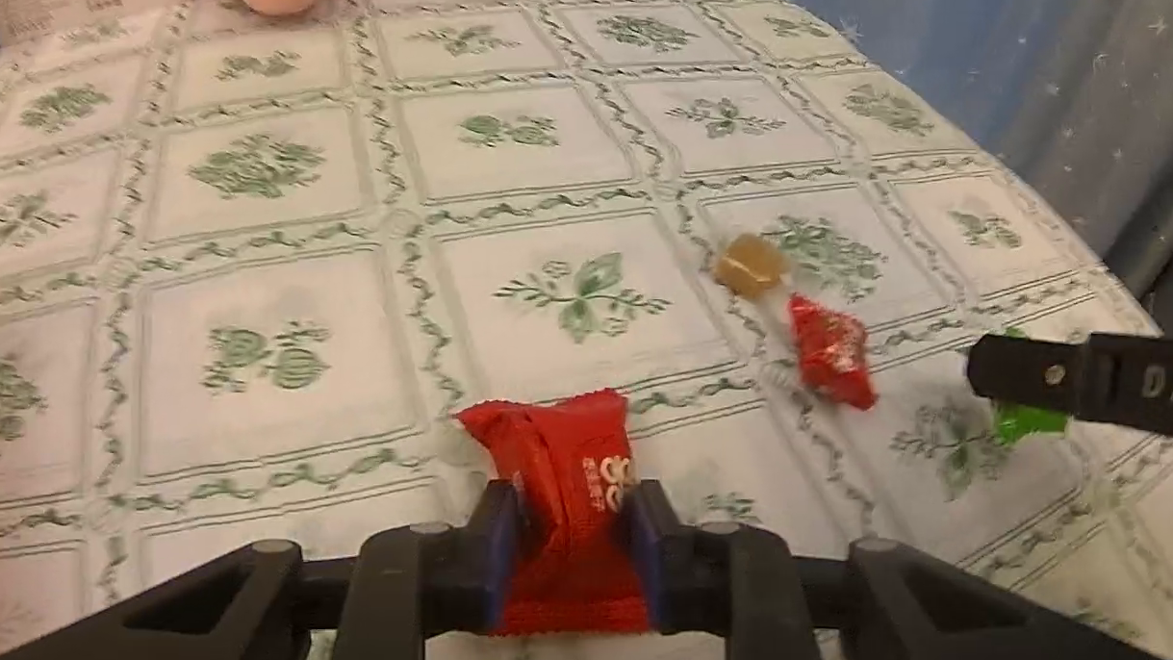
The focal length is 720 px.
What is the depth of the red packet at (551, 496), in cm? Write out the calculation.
True span ~ 4.9 cm
Edge pixels: (541, 406), (566, 631)
Span in the image = sqrt((566 - 541)**2 + (631 - 406)**2) = 226 px
Distance from the camera = focal length * true span / span in the image = 720 * 4.9 / 226 = 15.6 cm
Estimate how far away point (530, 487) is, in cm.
14.6
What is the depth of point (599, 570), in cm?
13.8
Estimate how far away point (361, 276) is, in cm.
22.4
